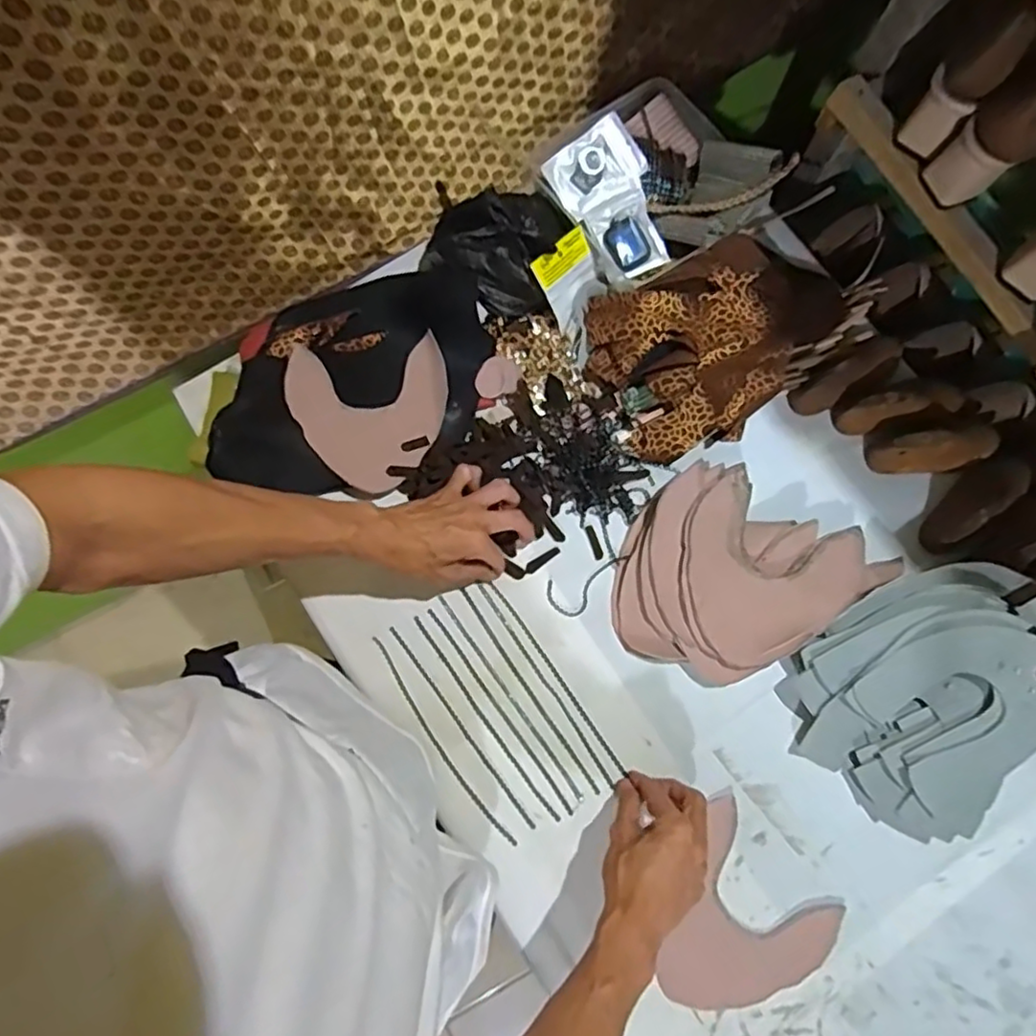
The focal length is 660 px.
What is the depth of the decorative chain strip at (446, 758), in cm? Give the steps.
Edge pixels: (374, 641), (513, 845)
Actual span ≈ 23.9 cm
Span in pixels = √((513 − 374)² + (845 − 641)²) = 247 px
Distance from the camera = focal length × actual span ÷ span in pixels = 660 × 23.9 ÷ 247 = 63.9 cm
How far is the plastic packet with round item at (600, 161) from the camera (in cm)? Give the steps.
Edge pixels: (557, 200), (638, 147)
Actual span ≈ 10.5 cm
Span in pixels = √((638 − 557)² + (200 − 147)²) = 97 px
Distance from the camera = focal length × actual span ÷ span in pixels = 660 × 10.5 ÷ 97 = 71.4 cm
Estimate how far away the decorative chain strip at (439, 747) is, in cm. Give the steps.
Edge pixels: (377, 646), (517, 843)
Actual span ≈ 23.6 cm
Span in pixels = √((517 − 377)² + (843 − 646)²) = 242 px
Distance from the camera = focal length × actual span ÷ span in pixels = 660 × 23.6 ÷ 242 = 64.4 cm
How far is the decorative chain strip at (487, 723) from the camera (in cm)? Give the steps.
Edge pixels: (416, 619), (554, 815)
Actual span ≈ 23.5 cm
Span in pixels = √((554 − 416)² + (815 − 619)²) = 240 px
Distance from the camera = focal length × actual span ÷ span in pixels = 660 × 23.5 ÷ 240 = 64.6 cm
